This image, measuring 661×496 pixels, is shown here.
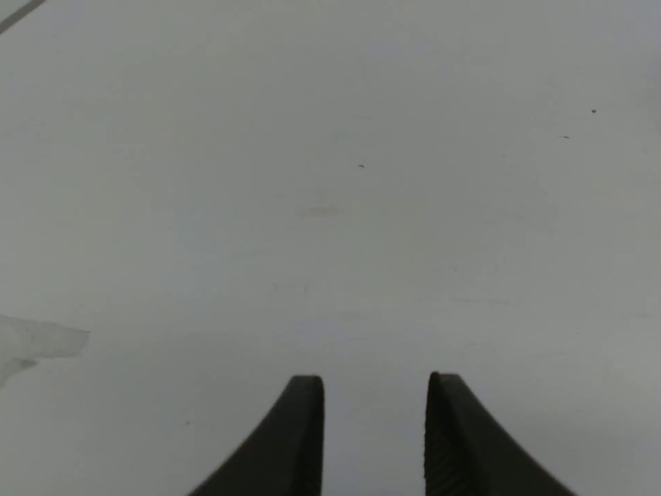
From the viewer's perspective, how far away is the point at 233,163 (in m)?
0.370

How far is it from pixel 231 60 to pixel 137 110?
0.092 meters

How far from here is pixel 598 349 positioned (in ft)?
0.926

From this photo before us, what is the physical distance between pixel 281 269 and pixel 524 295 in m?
0.121

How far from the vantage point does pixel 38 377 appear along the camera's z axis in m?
0.256

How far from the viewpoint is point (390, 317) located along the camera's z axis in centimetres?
28.9

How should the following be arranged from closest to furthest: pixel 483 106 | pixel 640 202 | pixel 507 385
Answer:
pixel 507 385, pixel 640 202, pixel 483 106

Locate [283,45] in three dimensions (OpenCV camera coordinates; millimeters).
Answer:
(-36, -158, 488)

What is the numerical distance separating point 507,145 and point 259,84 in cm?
17.6

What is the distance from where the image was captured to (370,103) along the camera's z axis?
0.431m

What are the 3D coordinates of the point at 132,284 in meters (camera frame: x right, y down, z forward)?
(-0.093, 0.017, 0.296)

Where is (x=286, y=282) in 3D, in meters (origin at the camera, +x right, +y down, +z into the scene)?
(-0.021, 0.017, 0.302)

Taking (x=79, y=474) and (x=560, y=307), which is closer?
(x=79, y=474)

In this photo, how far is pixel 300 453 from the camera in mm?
86

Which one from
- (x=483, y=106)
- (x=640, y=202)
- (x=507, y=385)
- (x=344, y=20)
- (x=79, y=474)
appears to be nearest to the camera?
(x=79, y=474)

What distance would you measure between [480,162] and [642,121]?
5.60 inches

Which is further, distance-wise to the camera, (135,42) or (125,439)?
(135,42)

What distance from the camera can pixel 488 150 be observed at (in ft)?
1.304

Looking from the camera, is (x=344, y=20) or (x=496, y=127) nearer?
(x=496, y=127)

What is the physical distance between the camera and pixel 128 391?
25.3cm

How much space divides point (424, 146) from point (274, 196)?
109 mm

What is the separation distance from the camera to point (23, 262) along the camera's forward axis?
0.302 m

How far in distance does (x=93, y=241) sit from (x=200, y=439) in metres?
0.127
